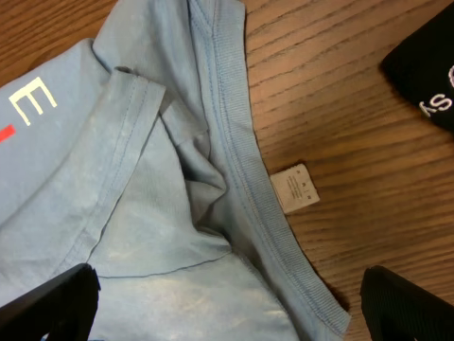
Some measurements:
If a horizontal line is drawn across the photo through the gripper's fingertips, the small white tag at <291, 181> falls above it.
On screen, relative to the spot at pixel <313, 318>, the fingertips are higher.
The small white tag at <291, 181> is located 4.4 in from the end effector's fingertips.
